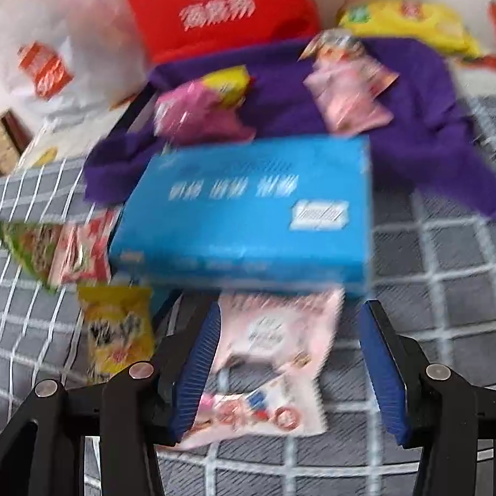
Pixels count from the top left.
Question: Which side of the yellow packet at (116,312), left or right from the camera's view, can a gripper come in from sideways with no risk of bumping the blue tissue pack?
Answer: left

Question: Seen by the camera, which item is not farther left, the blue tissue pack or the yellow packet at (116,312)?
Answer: the blue tissue pack

